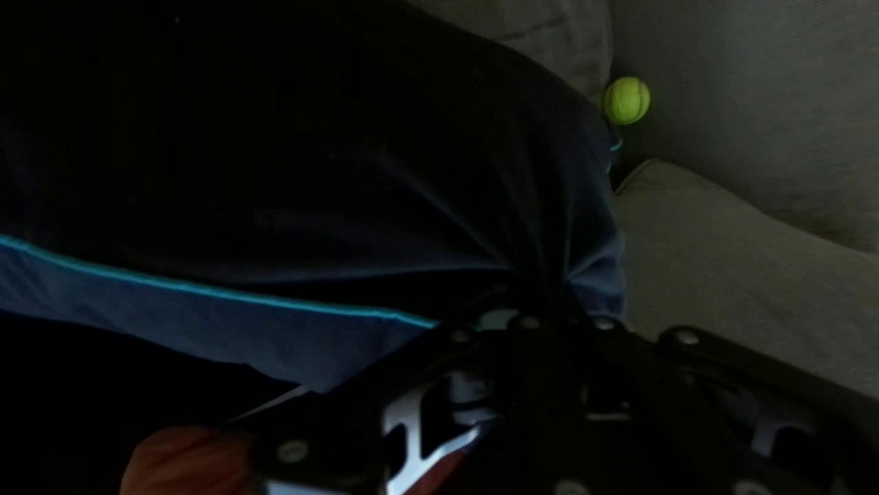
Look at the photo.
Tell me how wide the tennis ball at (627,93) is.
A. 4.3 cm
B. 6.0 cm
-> B.
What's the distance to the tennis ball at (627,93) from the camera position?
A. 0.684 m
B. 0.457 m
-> A.
